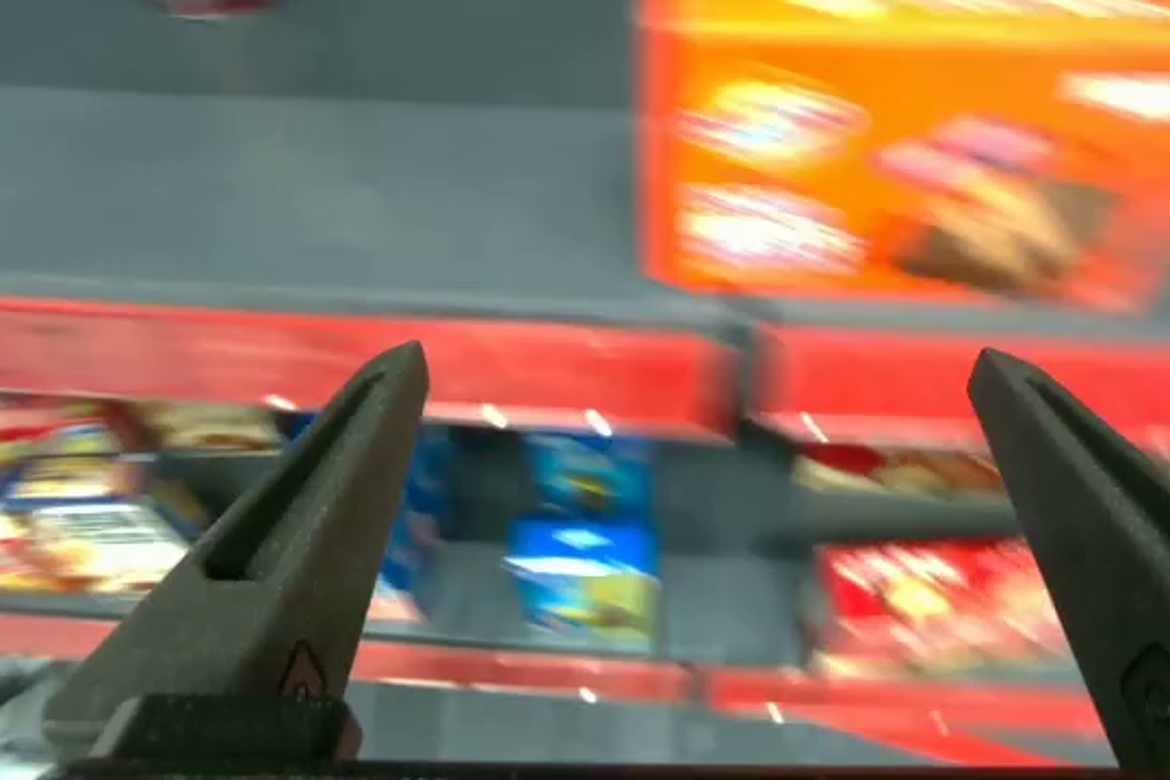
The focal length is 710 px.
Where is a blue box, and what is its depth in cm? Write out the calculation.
Position in the image: (581, 564)
Opposite edges: (515, 576), (658, 583)
Size in pixels = sqrt((658 - 515)**2 + (583 - 576)**2) = 143 px
Real size ~ 11.0 cm
Depth = focal length * real size / size in pixels = 710 * 11.0 / 143 = 54.6 cm
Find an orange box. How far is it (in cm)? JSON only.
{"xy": [943, 150], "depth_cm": 23.9}
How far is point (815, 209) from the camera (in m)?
0.261
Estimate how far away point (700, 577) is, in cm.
65.7
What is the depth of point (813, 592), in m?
0.583
